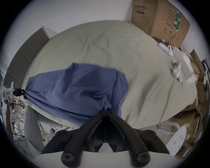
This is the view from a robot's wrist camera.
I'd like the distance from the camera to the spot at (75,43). 31.6 centimetres
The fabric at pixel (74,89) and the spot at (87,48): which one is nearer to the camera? the fabric at pixel (74,89)
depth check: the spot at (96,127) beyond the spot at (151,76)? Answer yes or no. no
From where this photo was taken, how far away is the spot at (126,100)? 16.2 centimetres
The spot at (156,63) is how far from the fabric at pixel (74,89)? 34.5 centimetres
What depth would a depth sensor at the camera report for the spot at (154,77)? 18.3 centimetres
